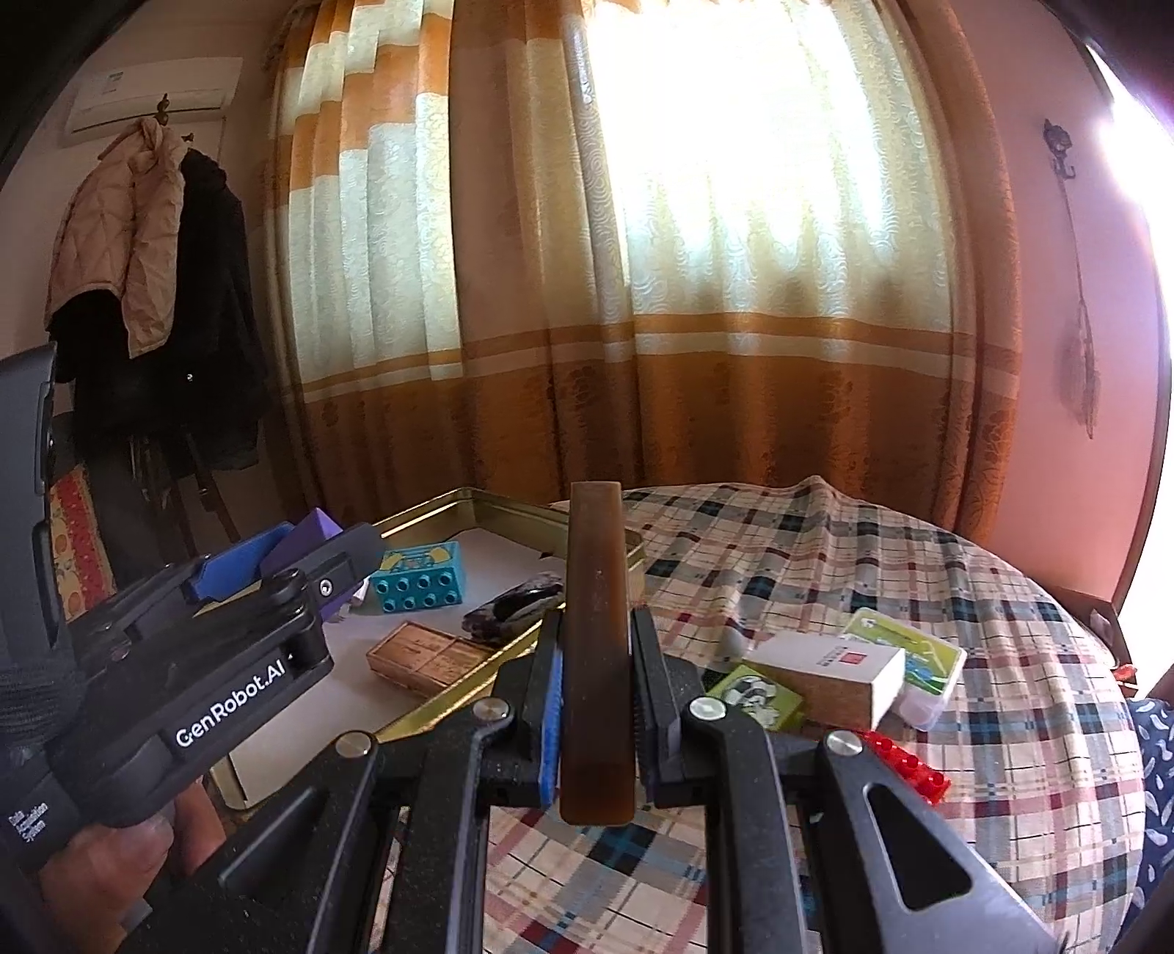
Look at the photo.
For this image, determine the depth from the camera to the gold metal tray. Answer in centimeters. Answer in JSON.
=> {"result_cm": 36.3}
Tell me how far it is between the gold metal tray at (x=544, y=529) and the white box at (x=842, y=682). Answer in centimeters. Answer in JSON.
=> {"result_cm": 25.5}
